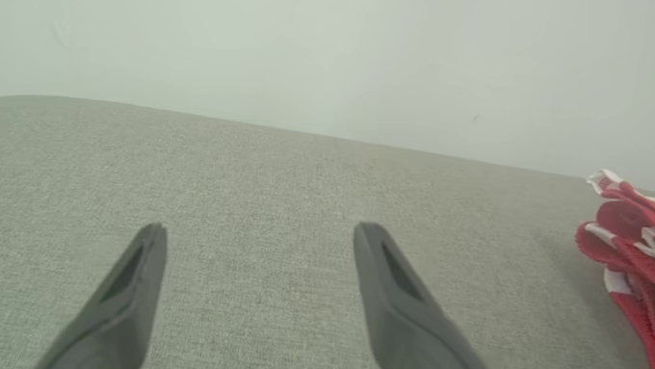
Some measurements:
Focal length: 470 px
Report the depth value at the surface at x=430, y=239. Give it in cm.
roughly 33.4 centimetres
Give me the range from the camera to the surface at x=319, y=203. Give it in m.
roughly 0.347 metres
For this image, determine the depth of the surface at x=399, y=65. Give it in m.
roughly 0.649 metres
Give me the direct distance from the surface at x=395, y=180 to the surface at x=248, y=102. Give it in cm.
roughly 31.8 centimetres
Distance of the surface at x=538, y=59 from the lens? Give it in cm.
roughly 65.6 centimetres
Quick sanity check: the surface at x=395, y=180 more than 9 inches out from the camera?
yep
